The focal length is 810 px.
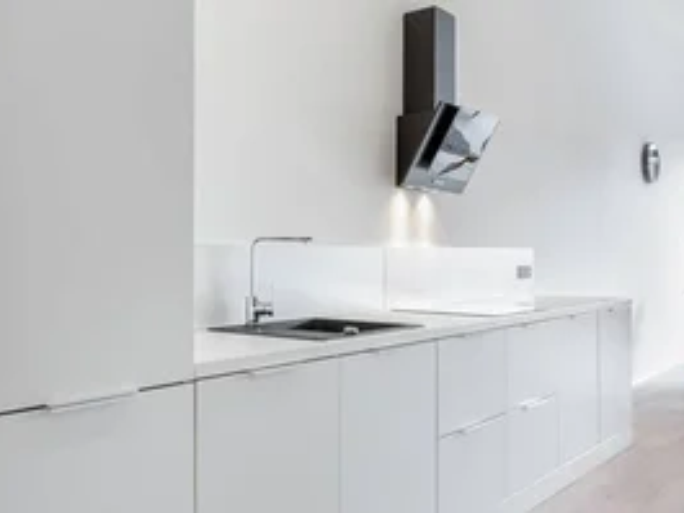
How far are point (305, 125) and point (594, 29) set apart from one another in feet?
11.6

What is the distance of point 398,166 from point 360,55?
528 mm

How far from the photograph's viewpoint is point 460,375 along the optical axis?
2844 mm

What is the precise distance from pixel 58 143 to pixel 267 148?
4.80ft

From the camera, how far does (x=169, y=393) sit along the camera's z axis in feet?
5.47

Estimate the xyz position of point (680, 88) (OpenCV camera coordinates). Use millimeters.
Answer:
(2993, -1513, 7885)

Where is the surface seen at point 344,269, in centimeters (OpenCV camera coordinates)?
(0, 5, 324)

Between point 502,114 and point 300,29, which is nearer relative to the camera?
point 300,29

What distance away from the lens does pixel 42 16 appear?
1.38 metres

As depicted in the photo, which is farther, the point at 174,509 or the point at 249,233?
the point at 249,233

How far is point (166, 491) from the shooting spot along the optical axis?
1659mm

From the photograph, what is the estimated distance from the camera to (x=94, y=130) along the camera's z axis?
1.49 meters

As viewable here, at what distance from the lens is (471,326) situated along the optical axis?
9.51 ft

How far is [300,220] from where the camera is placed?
3.03m

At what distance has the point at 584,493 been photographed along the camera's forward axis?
142 inches

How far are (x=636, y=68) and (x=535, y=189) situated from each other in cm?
232

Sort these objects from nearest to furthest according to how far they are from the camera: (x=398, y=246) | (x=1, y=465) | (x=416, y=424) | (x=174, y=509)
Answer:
(x=1, y=465)
(x=174, y=509)
(x=416, y=424)
(x=398, y=246)

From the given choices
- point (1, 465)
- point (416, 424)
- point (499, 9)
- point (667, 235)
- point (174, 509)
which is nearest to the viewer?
point (1, 465)

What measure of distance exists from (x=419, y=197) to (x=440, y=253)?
281 mm

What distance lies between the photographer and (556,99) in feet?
17.3

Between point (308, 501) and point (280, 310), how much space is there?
2.95 ft

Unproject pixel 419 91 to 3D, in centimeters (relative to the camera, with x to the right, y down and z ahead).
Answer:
(33, -72, 365)

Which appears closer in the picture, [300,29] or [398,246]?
[300,29]
